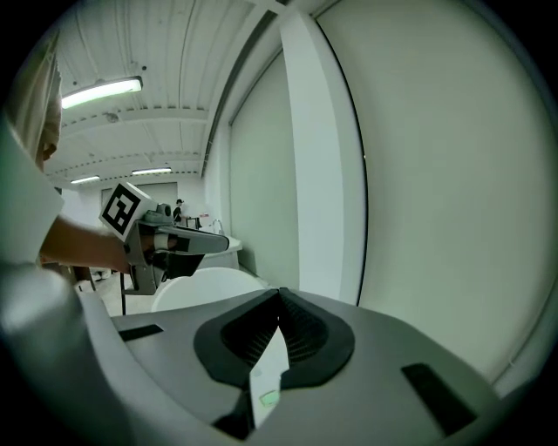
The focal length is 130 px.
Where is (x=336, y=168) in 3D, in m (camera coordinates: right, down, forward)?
(0.182, -0.175, 0.387)

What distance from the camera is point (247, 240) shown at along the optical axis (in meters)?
1.464

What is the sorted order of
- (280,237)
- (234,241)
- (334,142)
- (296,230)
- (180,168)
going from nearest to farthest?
1. (334,142)
2. (296,230)
3. (280,237)
4. (234,241)
5. (180,168)

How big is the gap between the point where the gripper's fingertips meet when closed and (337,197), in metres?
0.375

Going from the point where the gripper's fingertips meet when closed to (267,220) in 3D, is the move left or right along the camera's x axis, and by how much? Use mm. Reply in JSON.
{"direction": "left", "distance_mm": 93}

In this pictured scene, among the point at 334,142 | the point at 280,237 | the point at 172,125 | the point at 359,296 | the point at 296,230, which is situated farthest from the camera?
the point at 172,125

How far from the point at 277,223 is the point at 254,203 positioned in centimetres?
40.9

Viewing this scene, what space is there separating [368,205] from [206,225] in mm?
2929

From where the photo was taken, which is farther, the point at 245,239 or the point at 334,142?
the point at 245,239

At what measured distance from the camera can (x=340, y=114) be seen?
0.372 meters

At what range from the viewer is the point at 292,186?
797 mm

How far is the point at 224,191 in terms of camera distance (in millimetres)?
1841

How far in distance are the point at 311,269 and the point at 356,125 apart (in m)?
0.633

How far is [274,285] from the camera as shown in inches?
42.58

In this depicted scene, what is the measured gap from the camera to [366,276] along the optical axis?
1.537 ft

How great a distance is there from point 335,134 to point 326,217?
0.281 meters

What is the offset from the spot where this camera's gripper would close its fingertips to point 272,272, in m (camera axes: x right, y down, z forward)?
(-0.052, 0.368, 0.976)

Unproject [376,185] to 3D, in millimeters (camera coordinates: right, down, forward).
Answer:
(358, -140, 414)

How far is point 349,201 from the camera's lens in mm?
405

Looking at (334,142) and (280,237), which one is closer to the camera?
(334,142)

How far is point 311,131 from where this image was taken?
0.436 meters

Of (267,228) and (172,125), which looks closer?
(267,228)

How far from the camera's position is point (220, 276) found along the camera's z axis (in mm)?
950

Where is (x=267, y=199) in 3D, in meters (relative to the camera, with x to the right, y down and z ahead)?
(-0.098, -0.192, 1.045)

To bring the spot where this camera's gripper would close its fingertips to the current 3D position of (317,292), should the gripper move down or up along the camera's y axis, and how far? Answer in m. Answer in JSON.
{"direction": "down", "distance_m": 0.233}

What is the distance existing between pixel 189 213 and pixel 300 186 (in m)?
5.831

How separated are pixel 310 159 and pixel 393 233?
1.322 feet
